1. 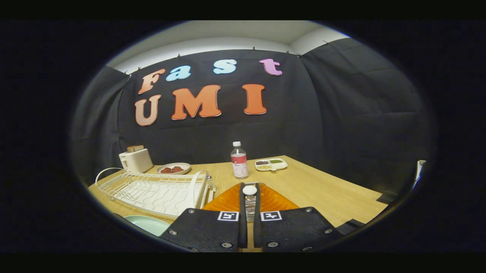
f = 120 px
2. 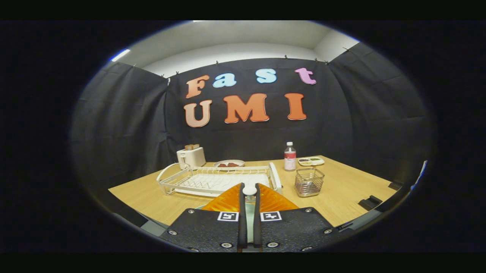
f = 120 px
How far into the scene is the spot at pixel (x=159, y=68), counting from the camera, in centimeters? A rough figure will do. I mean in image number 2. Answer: 111 cm
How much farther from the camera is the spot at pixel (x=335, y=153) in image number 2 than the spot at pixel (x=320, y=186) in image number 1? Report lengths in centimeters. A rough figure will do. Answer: 51 cm
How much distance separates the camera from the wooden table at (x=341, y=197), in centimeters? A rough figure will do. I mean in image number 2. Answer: 26 cm
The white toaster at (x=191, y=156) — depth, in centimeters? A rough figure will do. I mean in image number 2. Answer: 69 cm
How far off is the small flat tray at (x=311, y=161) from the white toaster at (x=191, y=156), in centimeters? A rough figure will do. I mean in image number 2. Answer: 74 cm
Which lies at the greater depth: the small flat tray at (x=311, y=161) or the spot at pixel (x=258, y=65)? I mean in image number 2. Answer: the spot at pixel (x=258, y=65)
